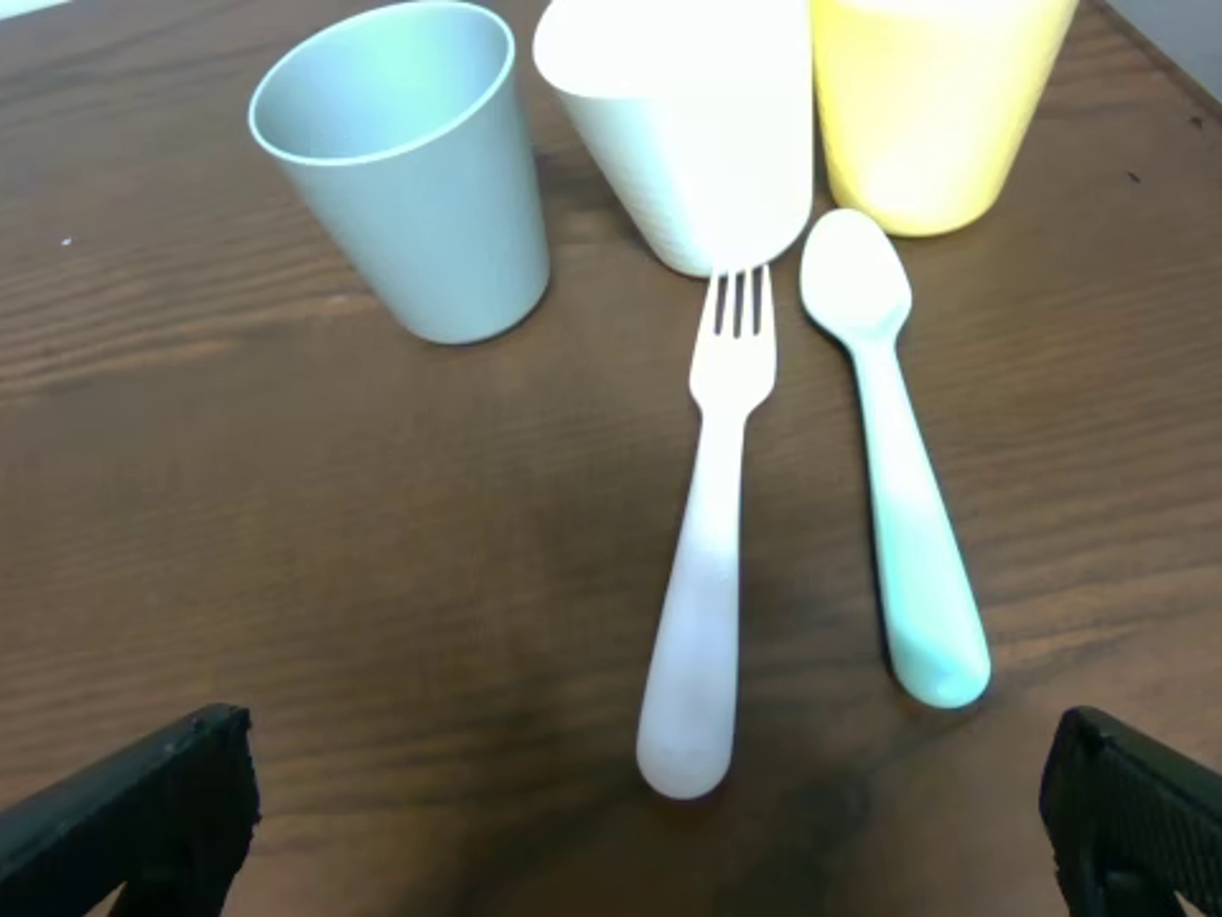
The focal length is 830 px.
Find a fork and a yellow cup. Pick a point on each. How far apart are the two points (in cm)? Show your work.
Fork: at (691, 696), depth ≈ 19.2 cm
Yellow cup: at (927, 64), depth ≈ 21.7 cm
Offset in the image plane ≈ 17.2 cm
Depth offset = 21.7 − 19.2 = 2.5 cm
Total distance = √(offset in the image plane² + depth offset²) = √(17.2² + 2.5²) = 17.4 cm
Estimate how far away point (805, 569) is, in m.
0.216
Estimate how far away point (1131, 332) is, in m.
0.242
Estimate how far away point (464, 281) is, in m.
0.255
